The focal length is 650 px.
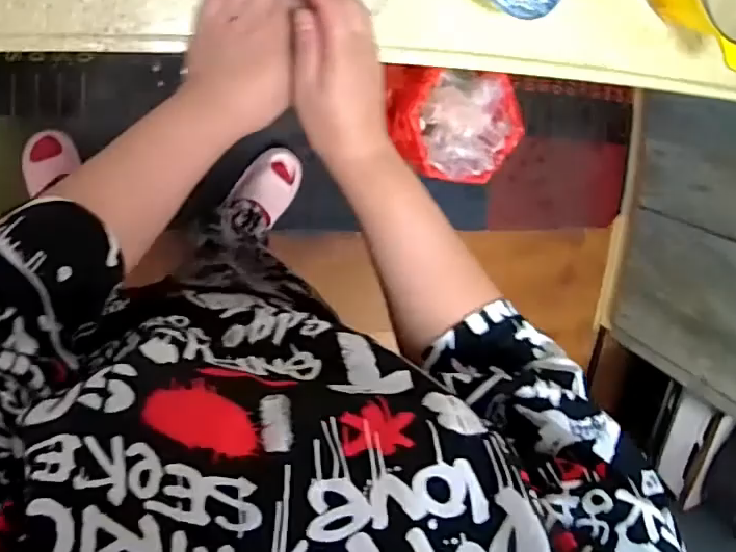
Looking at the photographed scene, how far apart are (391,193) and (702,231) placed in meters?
1.283

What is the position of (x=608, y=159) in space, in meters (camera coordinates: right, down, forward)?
(0.740, -0.301, 1.814)

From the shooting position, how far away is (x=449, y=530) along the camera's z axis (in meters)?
0.268

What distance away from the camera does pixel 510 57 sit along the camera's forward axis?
2.080 feet

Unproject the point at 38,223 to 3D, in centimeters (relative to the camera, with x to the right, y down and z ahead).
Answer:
(-19.2, -2.8, 34.2)

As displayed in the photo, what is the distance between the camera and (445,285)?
471mm

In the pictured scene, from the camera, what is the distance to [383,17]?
0.557 metres

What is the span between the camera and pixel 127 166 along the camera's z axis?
41.2 centimetres

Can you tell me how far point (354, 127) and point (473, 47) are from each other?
21.0cm

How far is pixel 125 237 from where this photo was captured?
0.393 metres

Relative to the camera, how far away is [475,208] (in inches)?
66.47

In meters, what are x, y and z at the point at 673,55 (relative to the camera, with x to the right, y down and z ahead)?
(0.411, -0.244, 0.722)

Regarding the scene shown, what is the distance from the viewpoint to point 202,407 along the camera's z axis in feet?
0.907

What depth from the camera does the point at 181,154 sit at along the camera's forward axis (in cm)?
42.9
